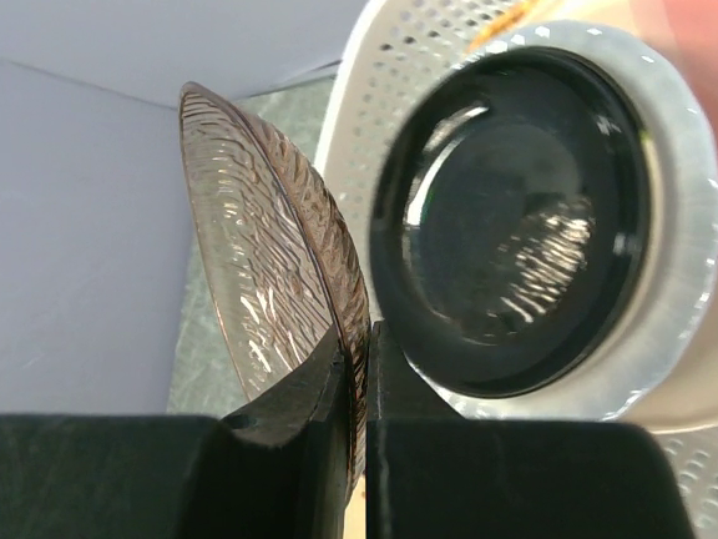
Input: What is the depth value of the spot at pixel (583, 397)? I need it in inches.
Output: 7.0 inches
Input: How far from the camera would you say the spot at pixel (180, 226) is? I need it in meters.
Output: 0.764 meters
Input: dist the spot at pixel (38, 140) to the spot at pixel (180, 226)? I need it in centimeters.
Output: 21.0 centimeters
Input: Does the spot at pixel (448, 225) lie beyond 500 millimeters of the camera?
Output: no
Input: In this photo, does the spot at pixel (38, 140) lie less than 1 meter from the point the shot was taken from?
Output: yes
